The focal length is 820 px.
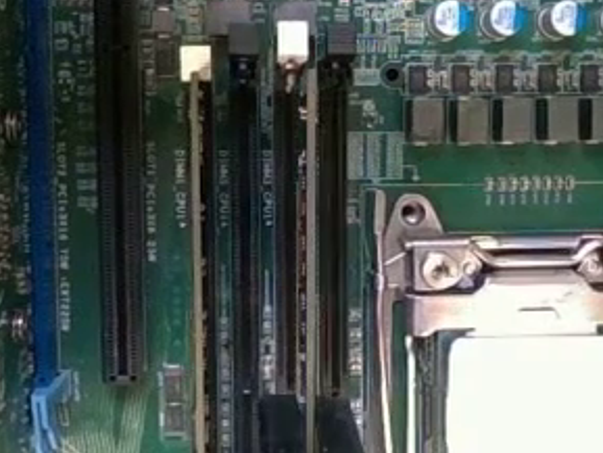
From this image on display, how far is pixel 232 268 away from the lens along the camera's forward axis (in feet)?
0.62

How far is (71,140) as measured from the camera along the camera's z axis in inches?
7.30

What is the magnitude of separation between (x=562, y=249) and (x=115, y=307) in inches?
4.13

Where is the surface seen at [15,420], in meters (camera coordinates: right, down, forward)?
(-0.059, 0.040, 0.167)

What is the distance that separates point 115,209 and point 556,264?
0.338 ft

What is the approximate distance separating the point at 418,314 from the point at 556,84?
62 millimetres

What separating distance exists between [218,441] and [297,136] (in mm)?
73

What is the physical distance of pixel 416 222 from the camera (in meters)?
0.19

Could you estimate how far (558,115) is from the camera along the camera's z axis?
0.619ft

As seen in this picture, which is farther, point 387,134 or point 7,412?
point 387,134

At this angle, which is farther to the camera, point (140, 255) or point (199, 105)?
point (140, 255)

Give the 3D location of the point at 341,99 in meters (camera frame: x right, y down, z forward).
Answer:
(0.009, -0.028, 0.183)

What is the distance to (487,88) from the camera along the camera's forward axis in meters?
0.19

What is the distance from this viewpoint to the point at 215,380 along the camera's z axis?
19.2 centimetres

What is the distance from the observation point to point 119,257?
18.9 cm

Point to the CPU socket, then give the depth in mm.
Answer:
(535,360), 196 mm

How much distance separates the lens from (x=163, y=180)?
18.8cm

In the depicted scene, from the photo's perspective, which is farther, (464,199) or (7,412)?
(464,199)
